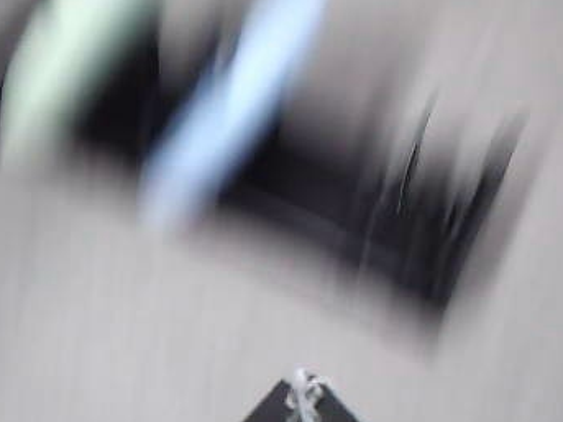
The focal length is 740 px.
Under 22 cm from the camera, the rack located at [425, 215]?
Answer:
Nope.
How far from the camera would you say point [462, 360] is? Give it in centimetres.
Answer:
50.5 cm.
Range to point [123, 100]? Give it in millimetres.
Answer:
596 mm.
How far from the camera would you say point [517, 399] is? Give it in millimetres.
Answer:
489 mm.
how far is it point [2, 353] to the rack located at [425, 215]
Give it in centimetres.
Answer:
31.6 cm.
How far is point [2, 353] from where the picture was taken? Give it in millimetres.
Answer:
508 mm.
